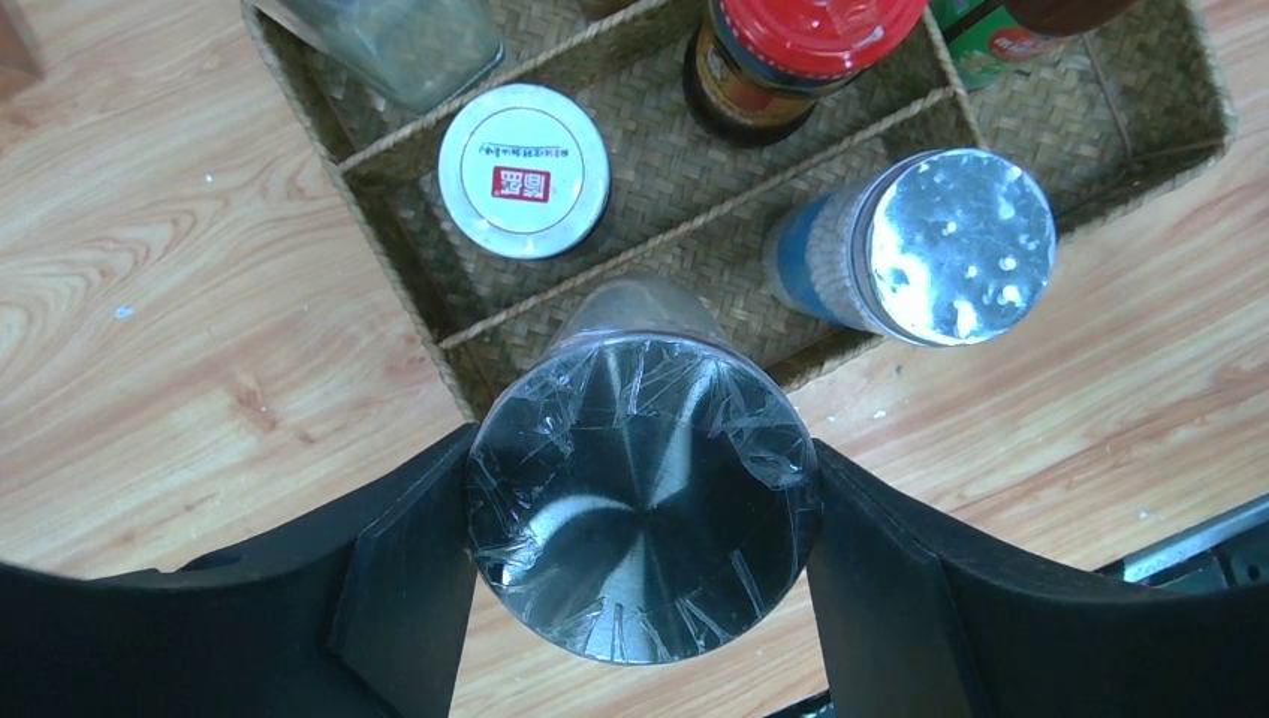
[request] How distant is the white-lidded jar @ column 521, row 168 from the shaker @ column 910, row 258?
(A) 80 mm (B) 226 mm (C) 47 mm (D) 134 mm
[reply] (D) 134 mm
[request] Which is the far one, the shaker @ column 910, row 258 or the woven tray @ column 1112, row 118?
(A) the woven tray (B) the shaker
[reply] (A) the woven tray
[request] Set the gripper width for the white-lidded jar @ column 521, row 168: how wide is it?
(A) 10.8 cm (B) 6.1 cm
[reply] (B) 6.1 cm
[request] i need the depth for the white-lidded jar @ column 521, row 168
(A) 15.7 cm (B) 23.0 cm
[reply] (B) 23.0 cm
